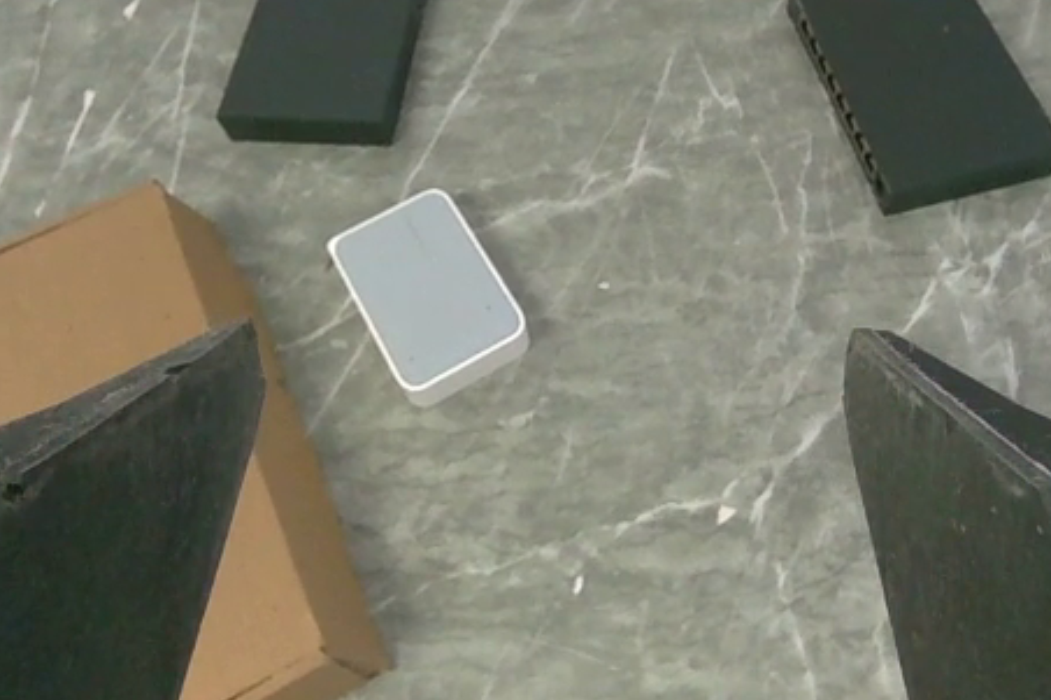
Someone wants to drag the box located at (10, 331) to the small white case located at (433, 296). Do they drag it right or left in the picture?
a) left
b) right
Answer: b)
Is the small white case located at (433, 296) narrow enough to go between the gripper's fingers at their full opening of 0.03 meters?
a) Yes
b) No
Answer: b)
